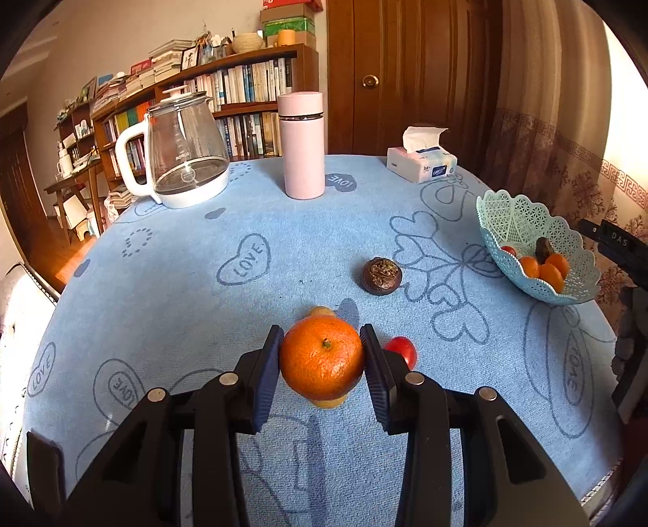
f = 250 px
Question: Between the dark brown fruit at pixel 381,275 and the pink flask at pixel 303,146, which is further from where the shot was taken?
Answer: The pink flask is deeper.

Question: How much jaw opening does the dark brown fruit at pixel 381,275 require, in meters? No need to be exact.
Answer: 0.04 m

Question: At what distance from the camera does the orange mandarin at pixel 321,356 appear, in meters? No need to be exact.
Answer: 0.09 m from the camera.

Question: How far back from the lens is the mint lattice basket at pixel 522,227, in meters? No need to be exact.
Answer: The camera is 0.29 m from the mint lattice basket at pixel 522,227.

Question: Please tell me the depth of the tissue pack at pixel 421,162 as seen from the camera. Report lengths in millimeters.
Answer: The depth is 396 mm.

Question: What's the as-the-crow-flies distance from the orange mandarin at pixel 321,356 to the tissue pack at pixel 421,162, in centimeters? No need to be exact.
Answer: They're about 42 cm apart.

